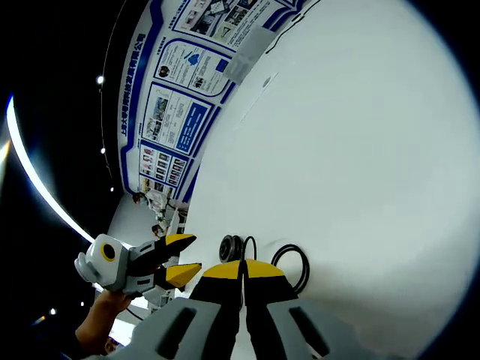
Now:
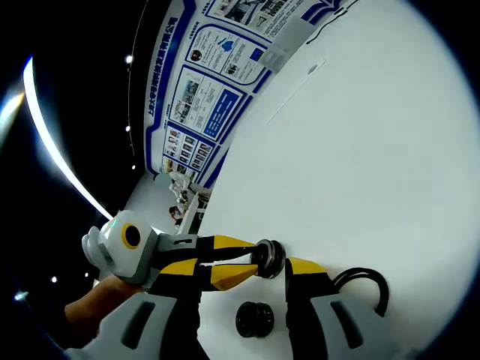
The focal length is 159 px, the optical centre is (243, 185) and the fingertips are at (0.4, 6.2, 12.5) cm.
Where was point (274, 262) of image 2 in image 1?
[235, 251]
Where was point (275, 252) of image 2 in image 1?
[235, 243]
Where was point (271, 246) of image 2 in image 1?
[231, 239]
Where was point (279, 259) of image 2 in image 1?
[238, 249]
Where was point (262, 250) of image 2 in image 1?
[226, 243]
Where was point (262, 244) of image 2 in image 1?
[226, 239]
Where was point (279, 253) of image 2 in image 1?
[239, 244]
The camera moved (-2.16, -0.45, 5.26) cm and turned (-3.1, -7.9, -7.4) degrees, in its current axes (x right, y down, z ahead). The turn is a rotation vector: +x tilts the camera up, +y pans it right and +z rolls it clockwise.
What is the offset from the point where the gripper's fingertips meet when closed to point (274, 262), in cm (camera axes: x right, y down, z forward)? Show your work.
Match in image 1: (235, 251)
Lens distortion: too large to triangulate
Estimated depth: about 14.0 cm
Right of the camera: about 3.0 cm
Down from the camera: about 7.5 cm
From the fingertips = (right, down, depth) - fingertips = (3.0, 7.5, 14.0) - (0.4, 6.2, 12.5) = (2.6, 1.3, 1.5) cm
Would closing now pinch that exact spot? maybe
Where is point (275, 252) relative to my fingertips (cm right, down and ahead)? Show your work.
Match in image 1: (235, 243)
Lens distortion: too large to triangulate
Estimated depth: about 14.5 cm
Right of the camera: about 3.2 cm
Down from the camera: about 6.5 cm
From the fingertips = (right, down, depth) - fingertips = (3.2, 6.5, 14.5) - (0.4, 6.2, 12.5) = (2.8, 0.3, 2.0) cm
Would closing now pinch that exact spot? no
